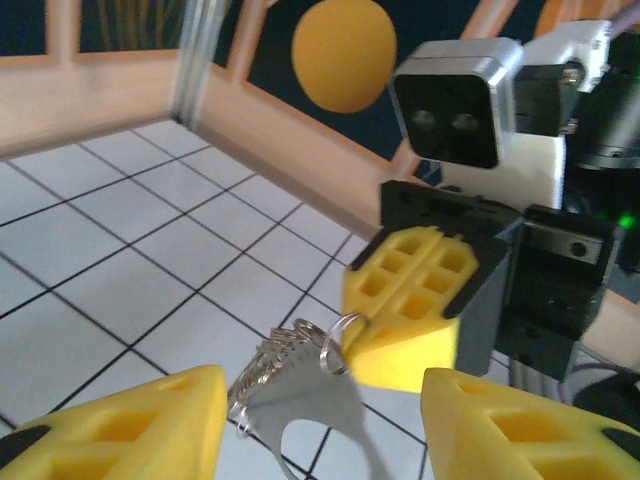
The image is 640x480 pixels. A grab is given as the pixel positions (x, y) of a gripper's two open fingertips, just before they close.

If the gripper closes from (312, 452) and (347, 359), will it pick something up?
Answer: Yes

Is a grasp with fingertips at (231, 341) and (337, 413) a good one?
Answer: No

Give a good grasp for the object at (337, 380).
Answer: [[283, 326], [283, 440]]

